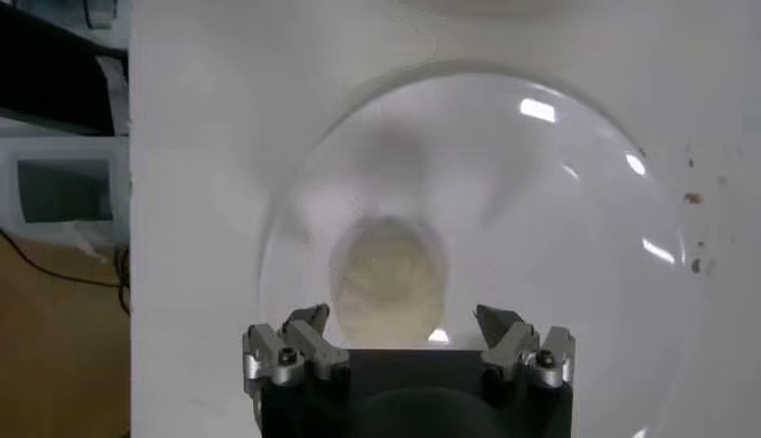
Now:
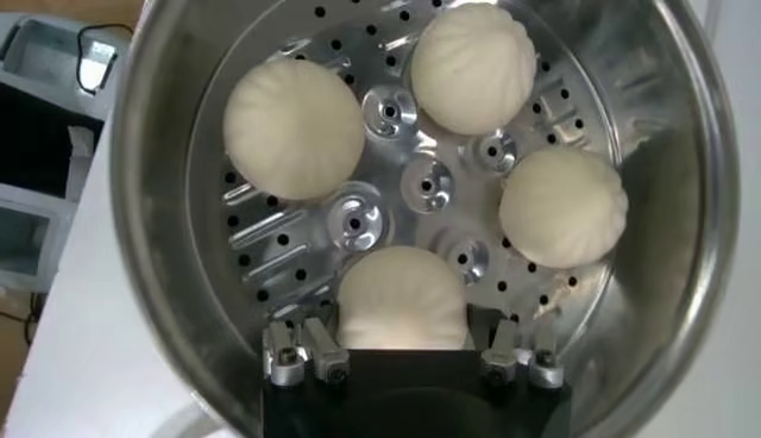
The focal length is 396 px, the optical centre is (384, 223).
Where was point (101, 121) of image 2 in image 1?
[124, 52]
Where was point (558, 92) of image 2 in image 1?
out of view
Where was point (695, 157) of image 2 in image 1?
out of view
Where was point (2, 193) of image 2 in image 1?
[57, 146]
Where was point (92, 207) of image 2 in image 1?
out of view
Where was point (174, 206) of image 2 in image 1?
out of view
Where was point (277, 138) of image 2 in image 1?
out of view
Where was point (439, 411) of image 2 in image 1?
on the gripper
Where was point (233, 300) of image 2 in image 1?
out of view
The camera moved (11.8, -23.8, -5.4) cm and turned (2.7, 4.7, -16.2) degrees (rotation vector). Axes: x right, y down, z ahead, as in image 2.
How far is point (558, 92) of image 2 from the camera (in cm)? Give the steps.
Same point in image 1: out of view, so can't triangulate
Estimated depth ≈ 26.3 cm
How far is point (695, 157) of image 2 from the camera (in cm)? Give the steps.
Same point in image 1: out of view, so can't triangulate
Estimated depth ≈ 20.1 cm
